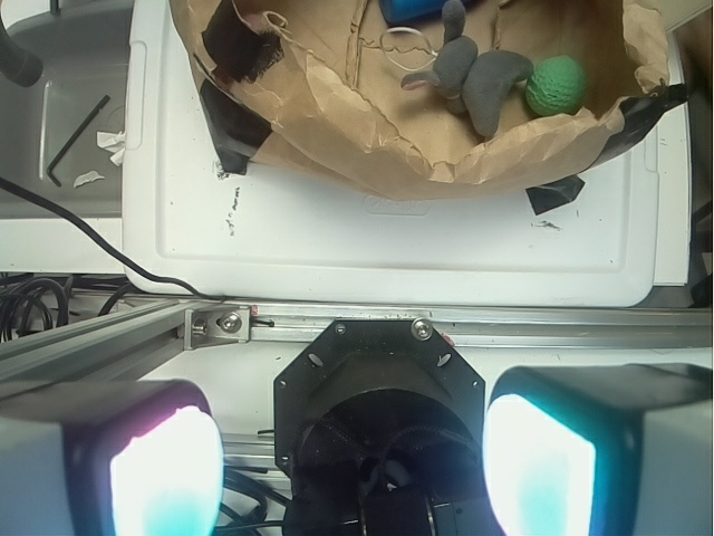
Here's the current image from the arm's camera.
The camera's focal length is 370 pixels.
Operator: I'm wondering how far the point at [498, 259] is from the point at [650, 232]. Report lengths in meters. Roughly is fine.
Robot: 0.15m
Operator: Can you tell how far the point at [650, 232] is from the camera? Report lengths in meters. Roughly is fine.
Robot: Roughly 0.32m.
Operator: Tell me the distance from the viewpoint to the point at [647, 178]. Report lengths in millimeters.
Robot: Looks like 325mm.
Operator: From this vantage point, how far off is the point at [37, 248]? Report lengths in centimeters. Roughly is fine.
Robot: Close to 34cm.
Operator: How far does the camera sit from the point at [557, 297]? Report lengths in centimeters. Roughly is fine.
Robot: About 33cm.
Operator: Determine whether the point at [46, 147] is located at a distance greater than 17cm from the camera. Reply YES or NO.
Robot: YES.
